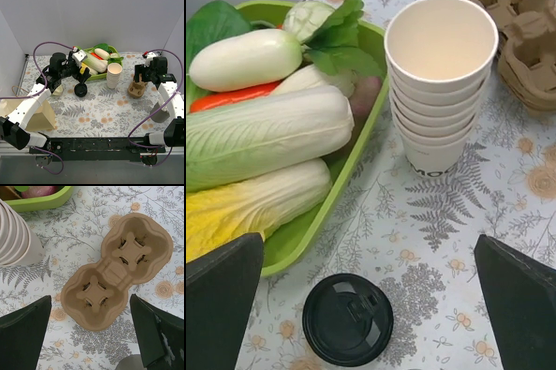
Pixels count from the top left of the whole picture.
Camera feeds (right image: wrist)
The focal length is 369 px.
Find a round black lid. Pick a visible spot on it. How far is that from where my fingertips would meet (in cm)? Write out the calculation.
Where the fingertips would meet: pixel (369, 244), depth ≈ 14.9 cm
Round black lid: pixel (348, 318), depth ≈ 39.0 cm
Ahead = object depth - fingertip depth = 39.0 - 14.9 = 24.1 cm
Right of the fingertips ≈ -2.4 cm
Down from the fingertips ≈ 10.9 cm
Total distance = √(ahead² + right² + down²) = √(24.1² + (-2.4)² + 10.9²) = 26.6 cm
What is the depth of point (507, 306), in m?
0.116
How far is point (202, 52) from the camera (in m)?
0.411
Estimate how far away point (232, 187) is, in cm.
39.3
